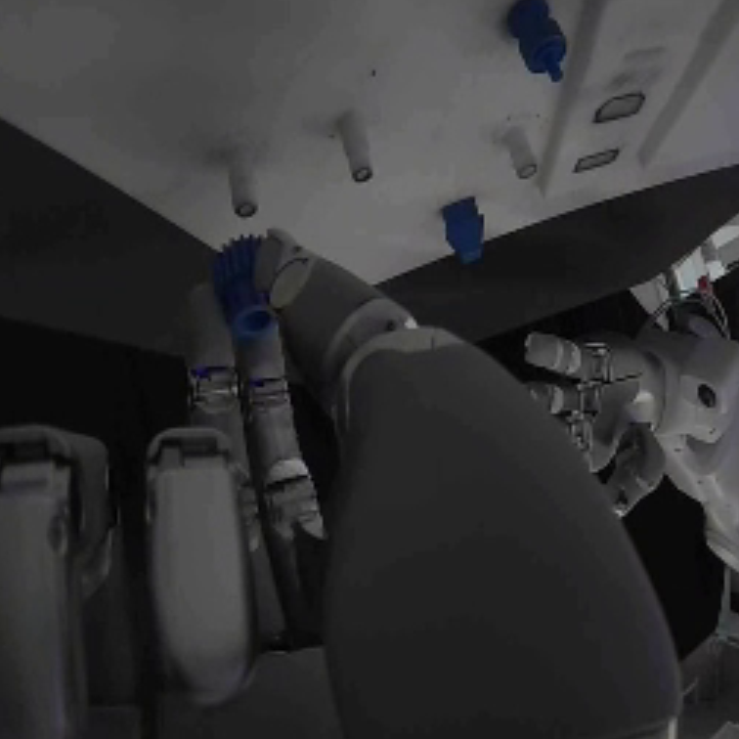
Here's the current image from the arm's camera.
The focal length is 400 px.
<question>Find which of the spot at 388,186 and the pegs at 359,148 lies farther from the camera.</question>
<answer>Probably the spot at 388,186.</answer>
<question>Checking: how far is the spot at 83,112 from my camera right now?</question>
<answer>It's about 8.3 cm away.</answer>
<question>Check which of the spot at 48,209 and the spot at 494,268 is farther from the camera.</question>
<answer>The spot at 494,268, I'd say.</answer>
